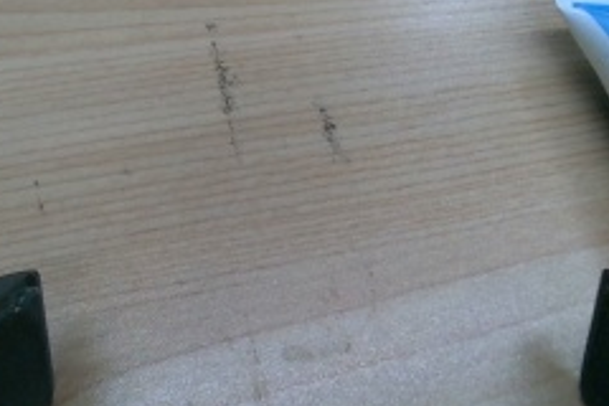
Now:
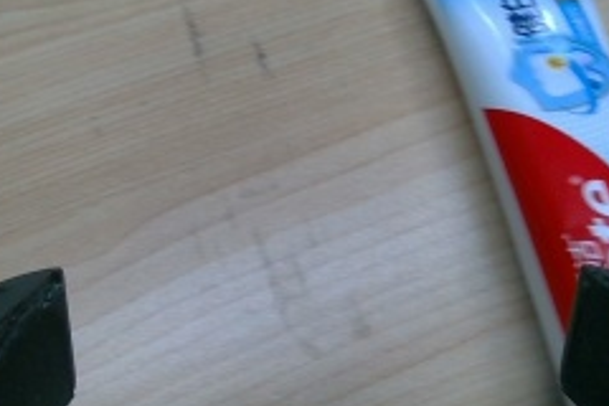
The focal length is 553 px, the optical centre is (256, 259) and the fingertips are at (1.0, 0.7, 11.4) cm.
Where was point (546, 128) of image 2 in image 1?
out of view
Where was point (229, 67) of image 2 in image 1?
[276, 136]
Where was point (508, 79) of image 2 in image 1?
out of view
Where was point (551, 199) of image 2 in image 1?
out of view
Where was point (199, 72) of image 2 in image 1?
[225, 137]
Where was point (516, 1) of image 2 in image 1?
out of view
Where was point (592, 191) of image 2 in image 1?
out of view
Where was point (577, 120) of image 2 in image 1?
out of view
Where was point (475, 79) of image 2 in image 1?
out of view
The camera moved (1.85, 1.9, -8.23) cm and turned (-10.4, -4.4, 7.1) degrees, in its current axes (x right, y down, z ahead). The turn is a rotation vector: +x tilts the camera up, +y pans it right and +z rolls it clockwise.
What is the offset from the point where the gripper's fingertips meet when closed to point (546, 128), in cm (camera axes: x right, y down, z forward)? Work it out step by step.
Match in image 1: out of view, so can't triangulate
Depth ≈ 14.7 cm
Right of the camera = (x − centre x) × depth ÷ focal length = (546 − 256) × 14.7 ÷ 553 = 7.7 cm
Down from the camera = (y − centre y) × depth ÷ focal length = (128 − 259) × 14.7 ÷ 553 = -3.5 cm
From the fingertips = (right, down, depth) − fingertips = (7.7, -3.5, 14.7) − (1.0, 0.7, 11.4) = (6.7, -4.2, 3.3) cm
If I closed now, would that point be between the fingertips? no
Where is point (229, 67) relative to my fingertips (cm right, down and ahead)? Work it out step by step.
Match in image 1: (276, 136)
Lens distortion: small
Without the rotation = (276, 136) rotated by (10.4, 4.4, -7.1) degrees = (298, 20)
Disparity in x = 298 − 229 = 69 px
Pixels from centre = 298 − 256 = 42 px
Depth = (focal length × move right − pixels from centre × move ahead) ÷ disparity = (553 × 1.85 − 42 × (-8.23)) ÷ 69 = (1023.05 − (-345.66)) ÷ 69 = 1368.71 ÷ 69 = 19.8 cm
Right of the camera = (x − centre x) × depth ÷ focal length = (229 − 256) × 19.8 ÷ 553 = -1.0 cm
Down from the camera = (y − centre y) × depth ÷ focal length = (67 − 259) × 19.8 ÷ 553 = -6.9 cm
From the fingertips = (right, down, depth) − fingertips = (-1.0, -6.9, 19.8) − (1.0, 0.7, 11.4) = (-2.0, -7.6, 8.4) cm
If I closed now, would that point be between the fingertips? no
